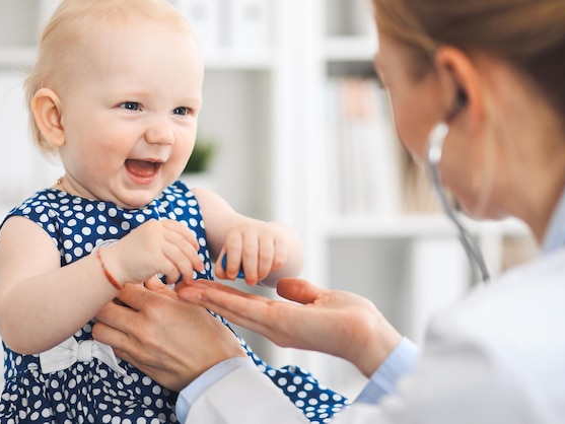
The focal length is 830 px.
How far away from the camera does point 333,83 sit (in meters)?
2.72

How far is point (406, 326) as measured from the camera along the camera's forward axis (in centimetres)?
293

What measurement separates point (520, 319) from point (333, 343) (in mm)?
349

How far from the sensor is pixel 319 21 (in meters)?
2.70

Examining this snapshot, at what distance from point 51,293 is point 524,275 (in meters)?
0.54

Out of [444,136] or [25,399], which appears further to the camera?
[25,399]

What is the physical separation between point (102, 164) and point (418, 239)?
6.27 ft

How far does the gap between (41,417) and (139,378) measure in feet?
0.41

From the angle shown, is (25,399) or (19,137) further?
(19,137)

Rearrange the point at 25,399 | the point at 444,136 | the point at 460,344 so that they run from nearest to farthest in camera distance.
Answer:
the point at 460,344 < the point at 444,136 < the point at 25,399

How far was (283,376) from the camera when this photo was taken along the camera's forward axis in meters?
1.16

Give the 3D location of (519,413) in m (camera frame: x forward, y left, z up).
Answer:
(0.61, -0.17, -0.15)

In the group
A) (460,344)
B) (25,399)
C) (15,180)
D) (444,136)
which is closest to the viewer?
(460,344)

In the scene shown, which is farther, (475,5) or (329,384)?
(329,384)

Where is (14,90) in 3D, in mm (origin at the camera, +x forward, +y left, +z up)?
(2498, 804, 364)

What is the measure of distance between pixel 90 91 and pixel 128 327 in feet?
1.00

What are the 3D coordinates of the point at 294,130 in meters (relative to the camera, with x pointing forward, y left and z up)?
(2.68, -0.04, 0.26)

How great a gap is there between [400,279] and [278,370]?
1.99 m

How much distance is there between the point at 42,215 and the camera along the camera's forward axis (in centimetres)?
106

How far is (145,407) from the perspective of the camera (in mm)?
1021

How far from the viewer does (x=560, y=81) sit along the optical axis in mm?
719

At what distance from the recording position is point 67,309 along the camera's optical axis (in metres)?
0.95

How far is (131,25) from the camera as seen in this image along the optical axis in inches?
42.4
